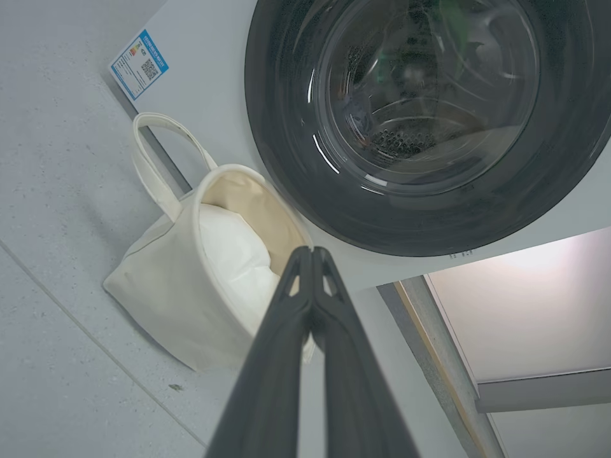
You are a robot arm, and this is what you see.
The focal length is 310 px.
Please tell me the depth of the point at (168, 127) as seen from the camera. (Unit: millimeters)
453 millimeters
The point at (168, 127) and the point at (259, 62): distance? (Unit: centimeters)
15.9 centimeters
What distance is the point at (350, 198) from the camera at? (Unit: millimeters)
511 millimeters
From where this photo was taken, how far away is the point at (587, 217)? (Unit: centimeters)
42.3 centimeters
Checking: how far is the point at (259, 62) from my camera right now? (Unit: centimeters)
43.1 centimeters
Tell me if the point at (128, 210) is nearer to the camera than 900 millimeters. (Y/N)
Y
